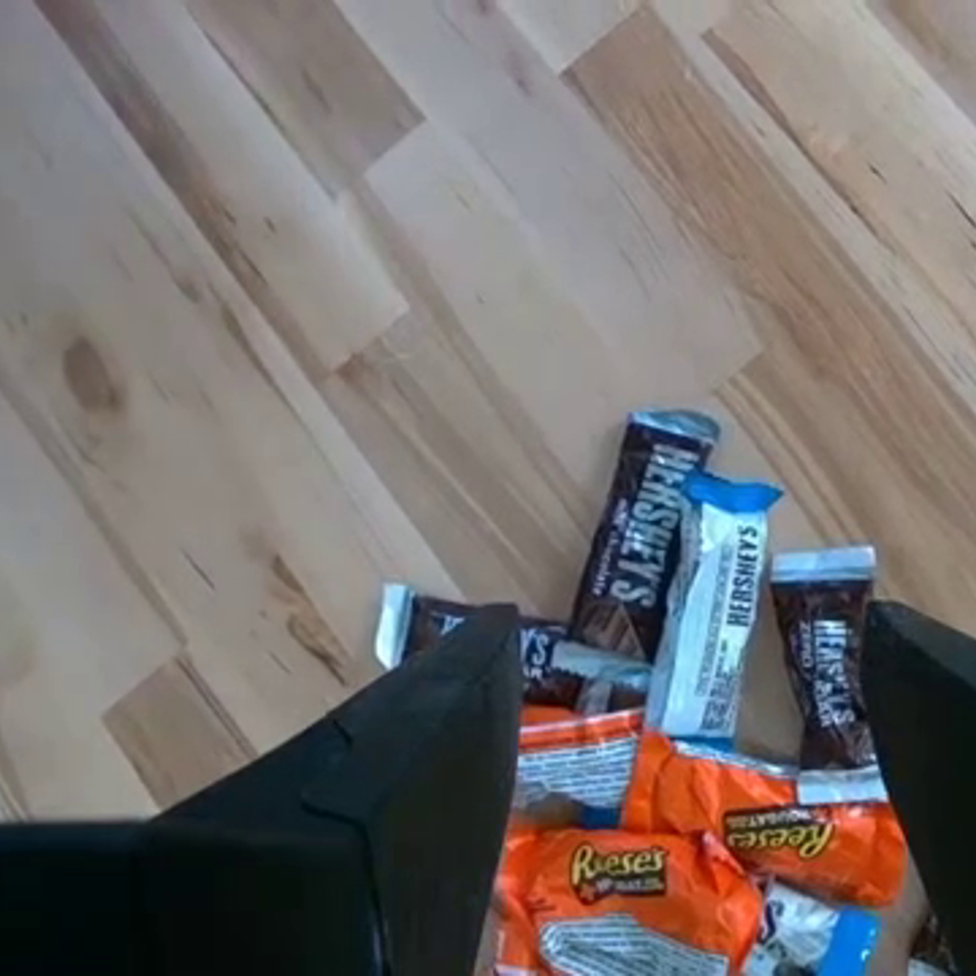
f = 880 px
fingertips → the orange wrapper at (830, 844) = 0.18 m
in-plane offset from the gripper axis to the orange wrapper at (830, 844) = right: 0.05 m / down: 0.13 m
